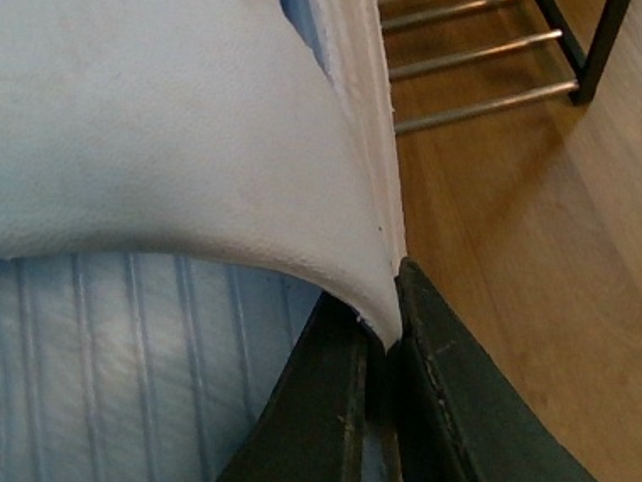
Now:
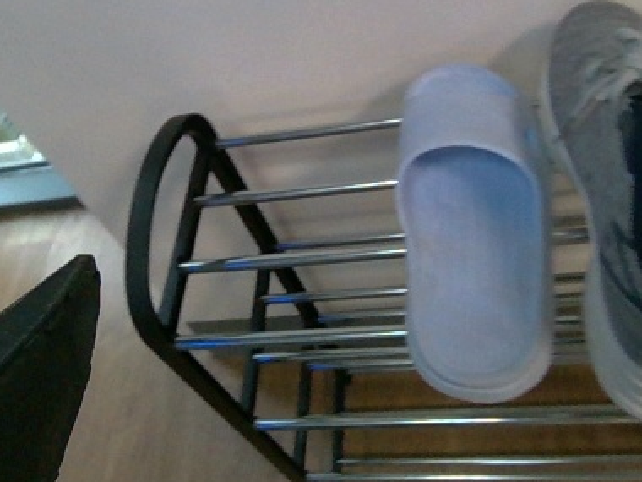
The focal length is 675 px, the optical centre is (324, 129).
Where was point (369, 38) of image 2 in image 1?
out of view
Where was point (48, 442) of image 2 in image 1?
on the gripper
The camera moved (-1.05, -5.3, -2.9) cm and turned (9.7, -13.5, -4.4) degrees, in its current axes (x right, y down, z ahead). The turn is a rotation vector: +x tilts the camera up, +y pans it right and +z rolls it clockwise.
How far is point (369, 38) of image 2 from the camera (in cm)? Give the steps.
In image 1: out of view, so can't triangulate
Depth by eye ≈ 47.5 cm
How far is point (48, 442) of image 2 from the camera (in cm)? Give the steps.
In image 1: it moves with the camera, so can't triangulate
Depth by eye ≈ 8.4 cm
